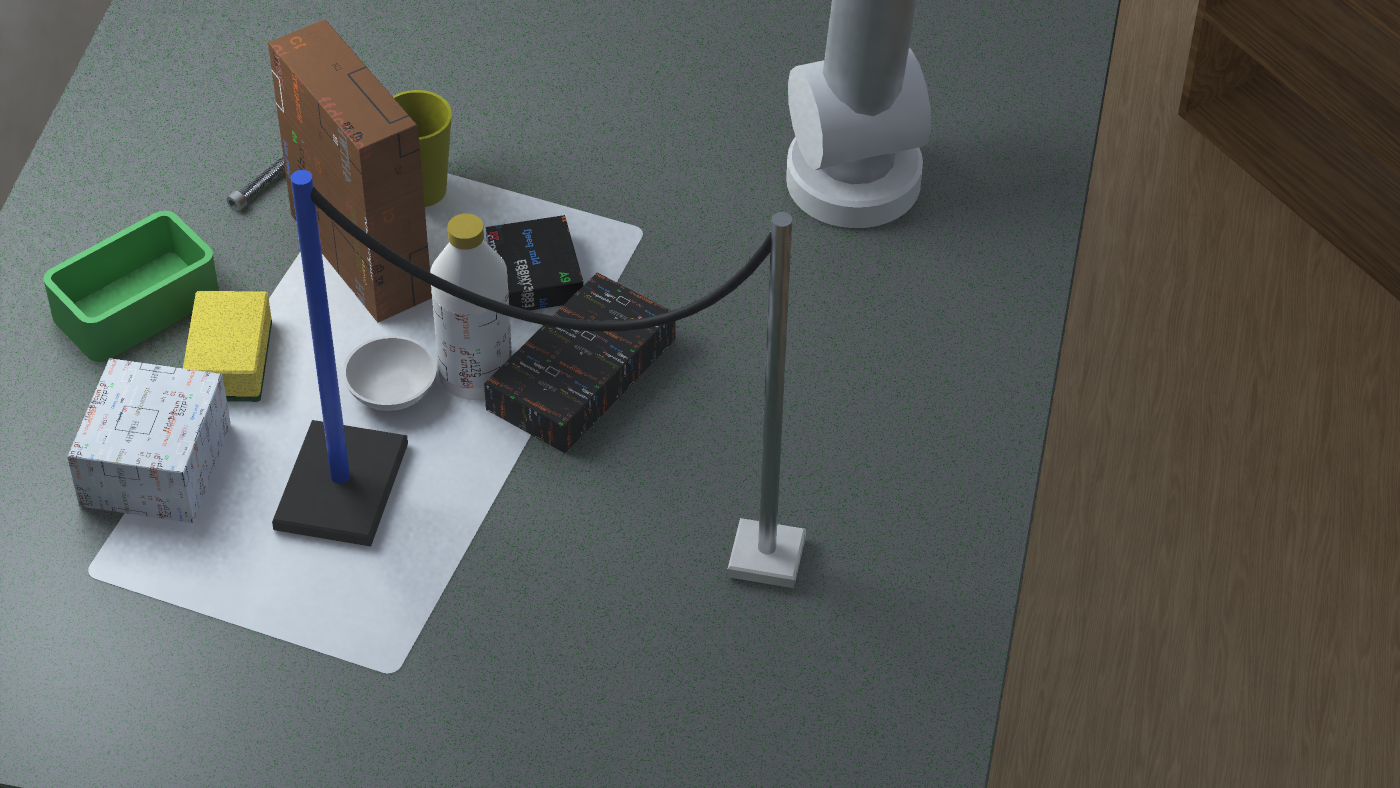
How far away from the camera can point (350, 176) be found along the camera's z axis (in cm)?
244.7

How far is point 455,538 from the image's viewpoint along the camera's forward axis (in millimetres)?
2393

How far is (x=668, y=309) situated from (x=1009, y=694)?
98.8cm

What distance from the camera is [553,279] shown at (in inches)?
100.68

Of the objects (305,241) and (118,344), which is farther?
(118,344)

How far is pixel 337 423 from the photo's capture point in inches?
92.76

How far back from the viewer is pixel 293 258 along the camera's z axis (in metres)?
2.61

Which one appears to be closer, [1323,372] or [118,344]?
[118,344]

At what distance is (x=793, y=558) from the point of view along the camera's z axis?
2.36m

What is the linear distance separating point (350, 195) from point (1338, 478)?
1567 millimetres

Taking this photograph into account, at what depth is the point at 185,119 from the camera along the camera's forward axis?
8.969ft

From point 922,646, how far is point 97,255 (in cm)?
82.6

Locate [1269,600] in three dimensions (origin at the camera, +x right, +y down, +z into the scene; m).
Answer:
(0.685, 0.248, 3.421)

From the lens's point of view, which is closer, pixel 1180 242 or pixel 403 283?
pixel 403 283

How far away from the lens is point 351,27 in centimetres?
282.5

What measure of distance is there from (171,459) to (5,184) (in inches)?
31.34

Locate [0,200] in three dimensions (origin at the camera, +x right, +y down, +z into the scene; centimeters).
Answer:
(-74.7, -20.7, 303.5)
